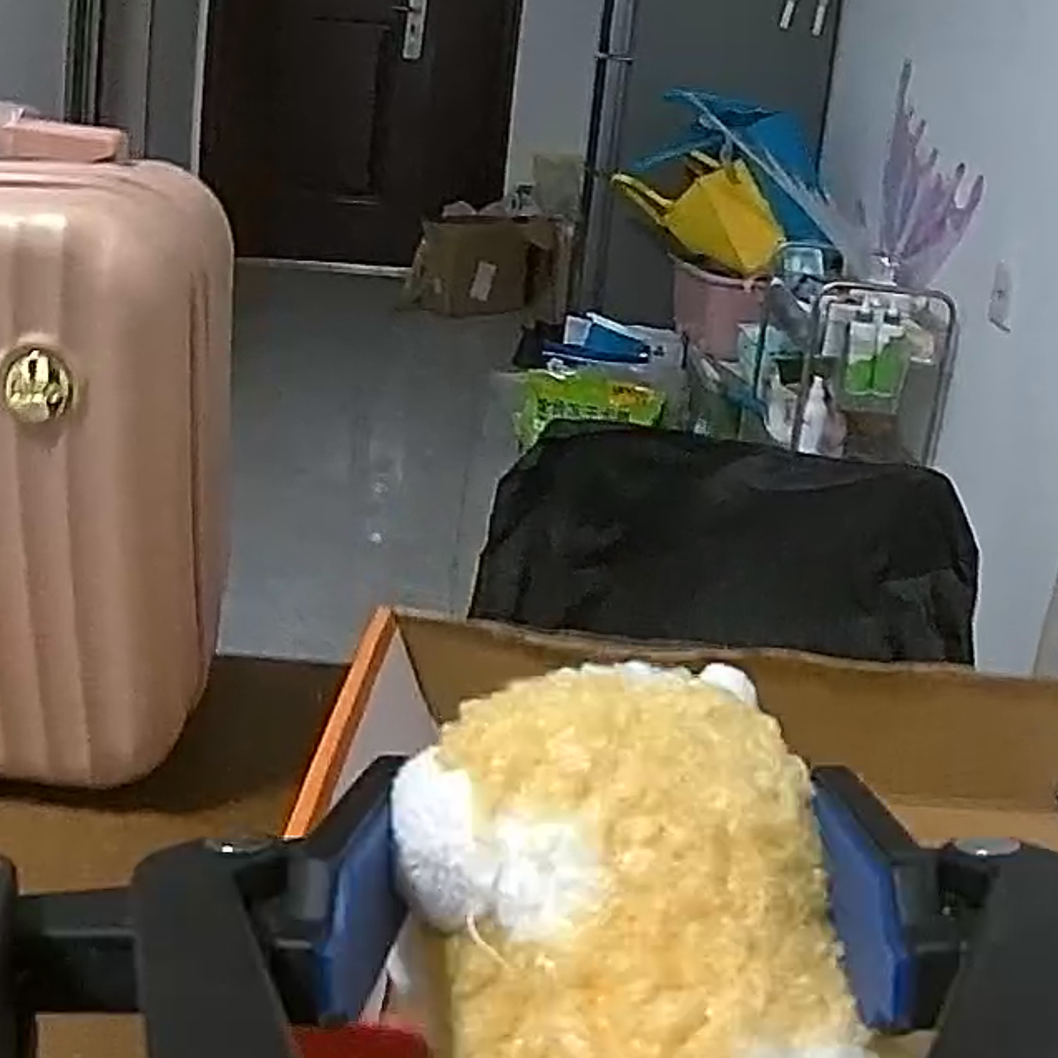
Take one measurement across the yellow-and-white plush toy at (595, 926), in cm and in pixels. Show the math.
Real size: about 4.2 cm
Endpoints: (416, 943), (827, 905)
Apparent size = sqrt((827 - 416)^2 + (943 - 905)^2) = 413 px
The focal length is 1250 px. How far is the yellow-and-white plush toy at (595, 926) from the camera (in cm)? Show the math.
Depth = focal length * real size / apparent size = 1250 * 4.2 / 413 = 12.7 cm
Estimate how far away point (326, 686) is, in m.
0.576
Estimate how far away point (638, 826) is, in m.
0.122
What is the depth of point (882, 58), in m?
2.556
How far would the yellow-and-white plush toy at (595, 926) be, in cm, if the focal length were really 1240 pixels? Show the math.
Depth = focal length * real size / apparent size = 1240 * 4.2 / 413 = 12.6 cm
